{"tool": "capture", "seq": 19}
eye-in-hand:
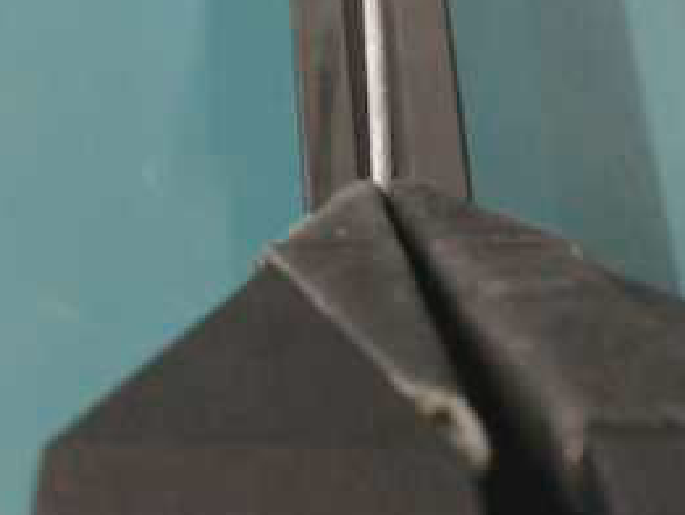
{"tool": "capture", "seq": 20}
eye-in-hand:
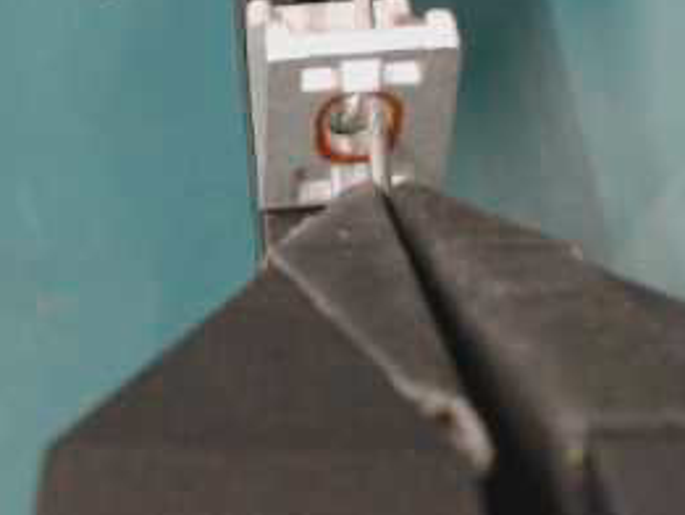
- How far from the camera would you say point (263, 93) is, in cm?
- 17.2 centimeters
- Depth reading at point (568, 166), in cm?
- 23.8 centimeters
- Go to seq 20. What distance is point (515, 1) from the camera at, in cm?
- 25.4 centimeters
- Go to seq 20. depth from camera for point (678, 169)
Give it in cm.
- 23.9 centimeters
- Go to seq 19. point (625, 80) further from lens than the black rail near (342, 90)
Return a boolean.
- true
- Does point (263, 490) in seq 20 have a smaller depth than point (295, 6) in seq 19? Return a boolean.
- true
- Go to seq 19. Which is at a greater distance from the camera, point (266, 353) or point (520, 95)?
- point (520, 95)
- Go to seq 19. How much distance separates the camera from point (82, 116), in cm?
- 25.4 centimeters
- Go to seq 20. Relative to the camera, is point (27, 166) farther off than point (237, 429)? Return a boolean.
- true
